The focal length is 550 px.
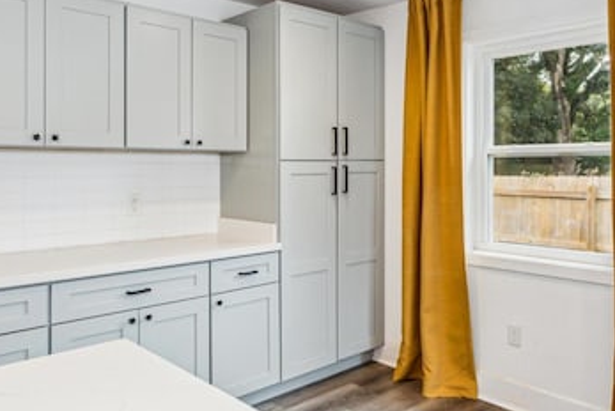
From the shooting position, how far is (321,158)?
11.0ft

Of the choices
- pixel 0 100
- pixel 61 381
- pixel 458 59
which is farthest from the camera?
pixel 458 59

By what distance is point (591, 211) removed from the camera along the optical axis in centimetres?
284

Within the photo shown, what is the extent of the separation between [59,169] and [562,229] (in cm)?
269

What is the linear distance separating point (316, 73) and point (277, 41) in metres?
0.31

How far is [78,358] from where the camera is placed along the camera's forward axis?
4.48 ft

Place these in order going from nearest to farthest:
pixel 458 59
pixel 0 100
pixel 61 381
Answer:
1. pixel 61 381
2. pixel 0 100
3. pixel 458 59

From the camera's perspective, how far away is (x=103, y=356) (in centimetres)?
137

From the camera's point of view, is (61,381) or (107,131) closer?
(61,381)

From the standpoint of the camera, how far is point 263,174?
3.24 m

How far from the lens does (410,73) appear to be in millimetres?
3364

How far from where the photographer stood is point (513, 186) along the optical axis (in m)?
3.18

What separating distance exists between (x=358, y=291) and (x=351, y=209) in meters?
0.54

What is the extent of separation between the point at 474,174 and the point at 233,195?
1.48 meters

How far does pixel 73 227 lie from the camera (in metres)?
3.00

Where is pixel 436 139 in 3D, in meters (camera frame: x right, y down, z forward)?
(0.77, -0.40, 3.22)

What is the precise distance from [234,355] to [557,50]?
7.86 feet

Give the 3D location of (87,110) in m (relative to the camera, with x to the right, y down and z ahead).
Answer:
(-1.06, -0.47, 2.71)

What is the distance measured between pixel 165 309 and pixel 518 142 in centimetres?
212

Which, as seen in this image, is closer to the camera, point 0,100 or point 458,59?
point 0,100

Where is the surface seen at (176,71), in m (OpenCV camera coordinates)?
(-0.71, -0.73, 3.00)

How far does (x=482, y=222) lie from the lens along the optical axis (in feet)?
10.9
